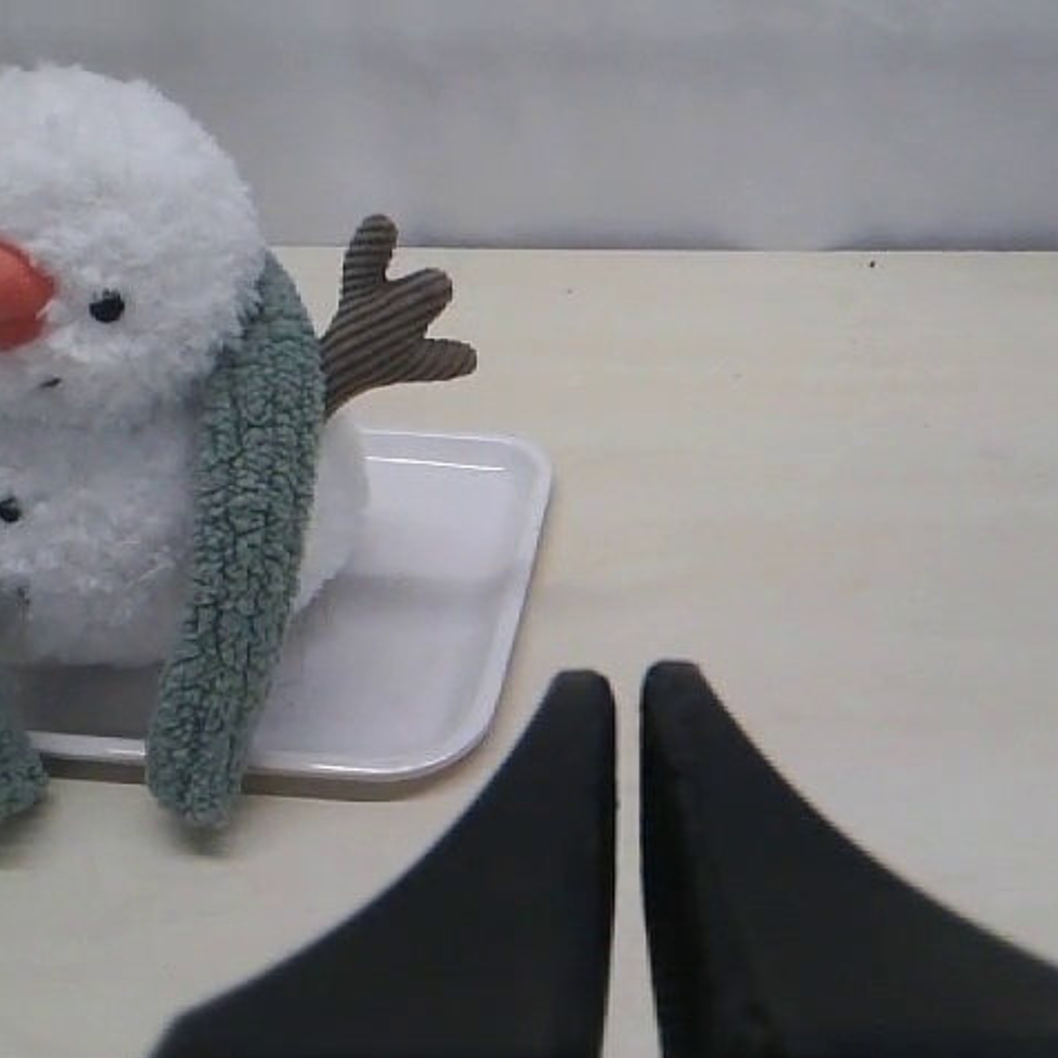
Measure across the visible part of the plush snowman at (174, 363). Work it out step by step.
Physical size: about 20.3 cm
Edge pixels: (174, 103), (174, 814)
Size in the image = 814 - 103 = 711 px
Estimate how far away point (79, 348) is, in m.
0.290
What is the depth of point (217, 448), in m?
0.310
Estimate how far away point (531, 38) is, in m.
0.638
